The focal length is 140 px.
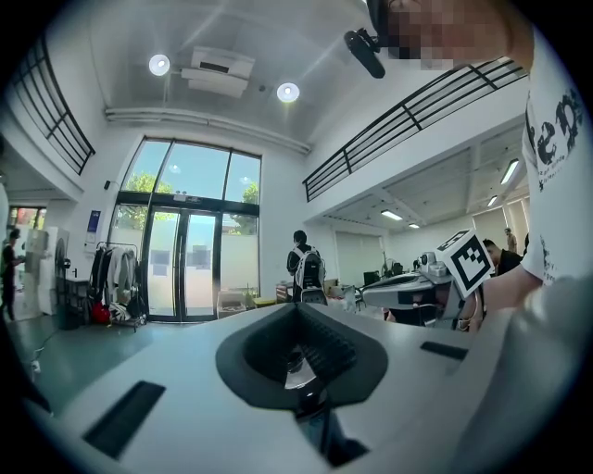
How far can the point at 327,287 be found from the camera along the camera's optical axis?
173.63 inches

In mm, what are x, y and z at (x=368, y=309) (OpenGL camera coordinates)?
(2439, -2525, -4161)

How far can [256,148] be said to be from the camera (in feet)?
13.992

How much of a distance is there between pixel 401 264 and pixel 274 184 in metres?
7.555

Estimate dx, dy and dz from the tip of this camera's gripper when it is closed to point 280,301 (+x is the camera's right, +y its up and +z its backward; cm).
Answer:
(-36.9, -136.6, -274.8)

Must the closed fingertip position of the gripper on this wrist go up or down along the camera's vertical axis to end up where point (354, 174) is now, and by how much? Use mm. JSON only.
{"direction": "up", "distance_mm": 1533}

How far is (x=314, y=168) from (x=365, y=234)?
3931 millimetres

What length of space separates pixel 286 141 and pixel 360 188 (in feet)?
10.762

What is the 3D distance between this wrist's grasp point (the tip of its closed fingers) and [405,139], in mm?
3434

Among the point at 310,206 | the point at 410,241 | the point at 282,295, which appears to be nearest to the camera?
the point at 282,295

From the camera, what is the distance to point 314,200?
427.9cm

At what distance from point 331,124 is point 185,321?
7154mm

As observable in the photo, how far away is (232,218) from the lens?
3696 millimetres

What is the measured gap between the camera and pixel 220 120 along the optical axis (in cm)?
318.5

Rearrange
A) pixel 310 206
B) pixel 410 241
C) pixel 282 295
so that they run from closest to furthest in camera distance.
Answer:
1. pixel 282 295
2. pixel 310 206
3. pixel 410 241

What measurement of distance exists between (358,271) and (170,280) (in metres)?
6.348

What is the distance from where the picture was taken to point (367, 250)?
242.21 inches

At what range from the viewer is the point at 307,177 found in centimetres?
481.0

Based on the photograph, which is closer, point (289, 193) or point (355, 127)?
point (355, 127)

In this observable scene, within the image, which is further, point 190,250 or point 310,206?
point 310,206

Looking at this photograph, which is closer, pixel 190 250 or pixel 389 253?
pixel 190 250

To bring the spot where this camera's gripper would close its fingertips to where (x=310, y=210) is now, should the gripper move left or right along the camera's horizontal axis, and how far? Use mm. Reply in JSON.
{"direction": "right", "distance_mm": 438}

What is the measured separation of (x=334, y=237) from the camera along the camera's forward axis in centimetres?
525.5

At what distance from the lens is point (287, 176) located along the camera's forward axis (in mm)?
4704

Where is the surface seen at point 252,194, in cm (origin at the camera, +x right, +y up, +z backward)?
(-140.6, 130.9, -421.8)

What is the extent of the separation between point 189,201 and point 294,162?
382.0 cm

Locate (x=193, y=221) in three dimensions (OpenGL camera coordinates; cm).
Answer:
(-267.2, 37.2, -311.7)
